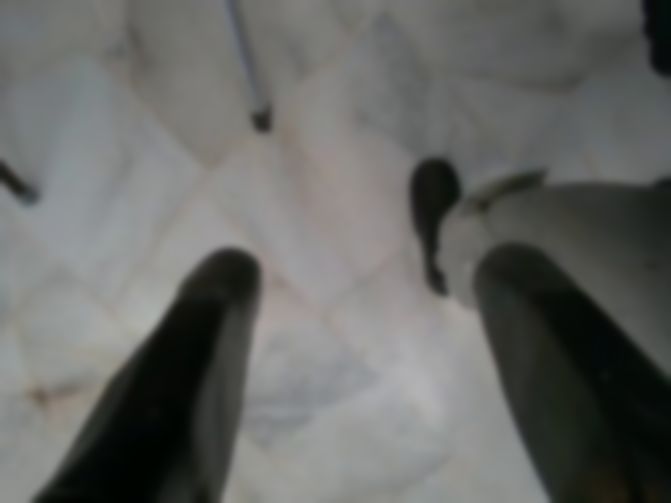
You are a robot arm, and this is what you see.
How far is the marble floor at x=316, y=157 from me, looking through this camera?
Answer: 23 inches
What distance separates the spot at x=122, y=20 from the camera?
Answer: 22 inches
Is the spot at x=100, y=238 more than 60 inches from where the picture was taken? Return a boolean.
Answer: false
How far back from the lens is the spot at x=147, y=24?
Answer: 22 inches
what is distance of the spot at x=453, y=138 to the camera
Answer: 22 inches
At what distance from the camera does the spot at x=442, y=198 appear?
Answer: 22 inches
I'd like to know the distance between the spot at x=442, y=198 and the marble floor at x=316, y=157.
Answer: 7 inches
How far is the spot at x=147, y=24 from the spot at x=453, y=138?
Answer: 17 inches
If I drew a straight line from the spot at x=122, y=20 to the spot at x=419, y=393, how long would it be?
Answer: 27 inches
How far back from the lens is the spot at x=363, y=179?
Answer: 23 inches
